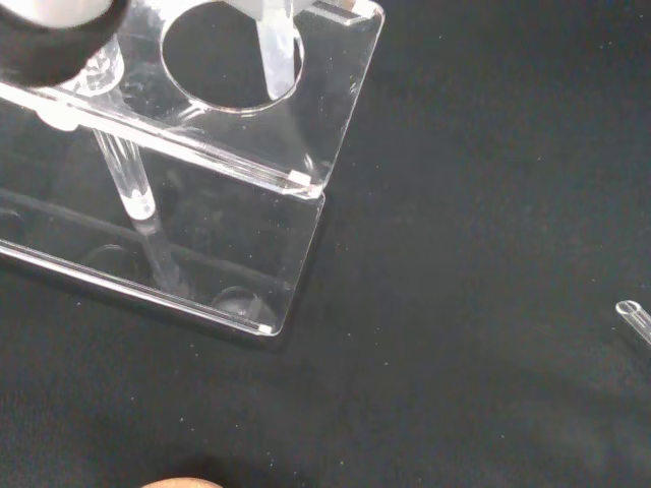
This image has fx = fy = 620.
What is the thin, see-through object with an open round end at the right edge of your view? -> It looks like a clear tube, only partly in view.
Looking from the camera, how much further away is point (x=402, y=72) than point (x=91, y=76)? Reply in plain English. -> My estimate is 0.23 metres.
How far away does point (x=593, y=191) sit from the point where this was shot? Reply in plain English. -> I'd estimate 0.41 metres.
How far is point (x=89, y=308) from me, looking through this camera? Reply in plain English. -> 0.35 metres or so.
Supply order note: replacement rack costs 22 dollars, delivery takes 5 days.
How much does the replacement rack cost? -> 22 dollars
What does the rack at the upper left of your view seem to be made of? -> Clear plastic, likely acrylic
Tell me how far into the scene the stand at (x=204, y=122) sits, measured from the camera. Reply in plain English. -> 0.20 metres from the camera.
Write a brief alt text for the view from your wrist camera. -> Clear rack on a dark surface
